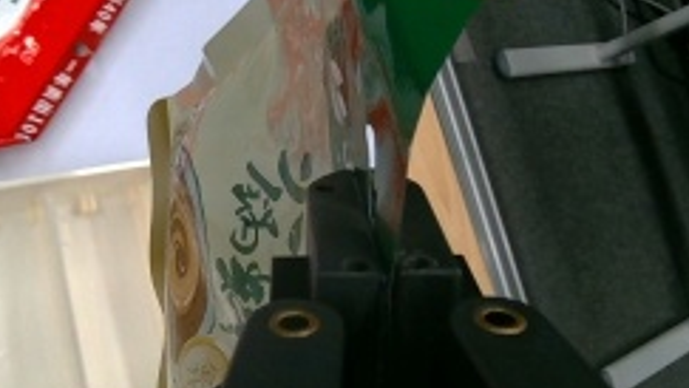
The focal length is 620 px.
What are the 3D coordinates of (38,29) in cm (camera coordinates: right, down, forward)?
(-16.1, -8.6, 31.1)

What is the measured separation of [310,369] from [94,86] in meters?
0.308

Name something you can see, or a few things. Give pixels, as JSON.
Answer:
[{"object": "packet", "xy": [276, 162]}]

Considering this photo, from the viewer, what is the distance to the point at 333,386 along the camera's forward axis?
0.061 m

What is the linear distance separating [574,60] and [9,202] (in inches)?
61.64

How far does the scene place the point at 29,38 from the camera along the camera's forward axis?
308mm

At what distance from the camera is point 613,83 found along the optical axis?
5.676 ft

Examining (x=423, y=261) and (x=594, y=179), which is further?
(x=594, y=179)

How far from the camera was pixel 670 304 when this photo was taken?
1.670m

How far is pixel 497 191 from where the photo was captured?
4.696 ft

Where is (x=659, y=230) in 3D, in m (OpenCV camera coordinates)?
(0.842, 0.098, 1.706)

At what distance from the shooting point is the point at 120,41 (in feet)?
1.123

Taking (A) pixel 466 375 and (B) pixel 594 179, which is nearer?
(A) pixel 466 375

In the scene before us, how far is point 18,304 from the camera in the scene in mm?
288

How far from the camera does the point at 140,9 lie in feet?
1.157

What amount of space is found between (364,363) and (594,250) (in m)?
1.602

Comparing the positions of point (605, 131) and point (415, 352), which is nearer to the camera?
point (415, 352)

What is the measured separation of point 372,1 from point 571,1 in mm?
1796
